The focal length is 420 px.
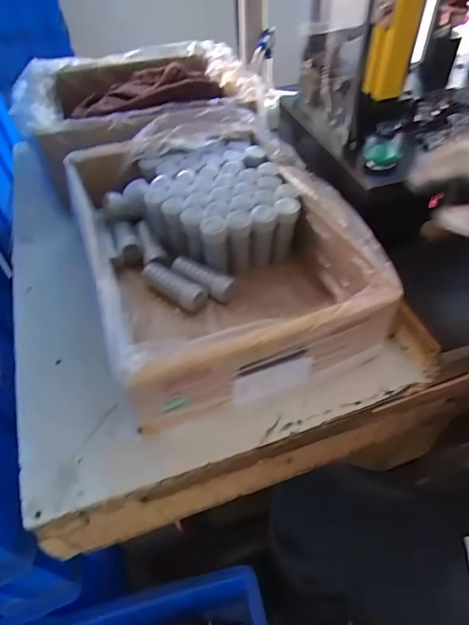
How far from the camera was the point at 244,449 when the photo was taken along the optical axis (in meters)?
0.391

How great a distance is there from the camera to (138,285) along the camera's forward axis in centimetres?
50.4

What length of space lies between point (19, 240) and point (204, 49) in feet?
1.442

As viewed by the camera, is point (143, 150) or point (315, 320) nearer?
point (315, 320)

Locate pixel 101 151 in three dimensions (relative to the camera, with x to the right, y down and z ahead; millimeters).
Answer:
(-167, -203, 525)

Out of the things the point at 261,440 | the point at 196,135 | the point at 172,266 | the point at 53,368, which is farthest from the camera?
the point at 196,135

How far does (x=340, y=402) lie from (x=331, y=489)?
0.510 ft

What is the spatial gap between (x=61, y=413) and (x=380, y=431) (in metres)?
0.350

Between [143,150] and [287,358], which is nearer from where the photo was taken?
[287,358]

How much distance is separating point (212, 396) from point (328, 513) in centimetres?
26.5

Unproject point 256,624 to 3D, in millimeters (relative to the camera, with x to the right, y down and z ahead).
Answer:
(30, 417, 558)

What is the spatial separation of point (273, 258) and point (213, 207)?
0.102m

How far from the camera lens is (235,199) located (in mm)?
496

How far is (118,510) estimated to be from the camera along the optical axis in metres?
0.393

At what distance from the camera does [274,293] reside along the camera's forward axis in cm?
49.9

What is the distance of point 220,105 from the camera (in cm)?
57.9

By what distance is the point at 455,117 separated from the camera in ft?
1.696

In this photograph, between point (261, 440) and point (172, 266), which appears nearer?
point (261, 440)

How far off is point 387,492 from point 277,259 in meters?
0.312

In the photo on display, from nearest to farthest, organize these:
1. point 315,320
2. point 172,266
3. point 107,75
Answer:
1. point 315,320
2. point 172,266
3. point 107,75

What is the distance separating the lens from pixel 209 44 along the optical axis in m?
0.698

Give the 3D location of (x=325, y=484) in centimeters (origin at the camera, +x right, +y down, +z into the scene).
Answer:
(11.3, 21.2, 51.6)

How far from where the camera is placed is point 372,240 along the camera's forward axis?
417mm
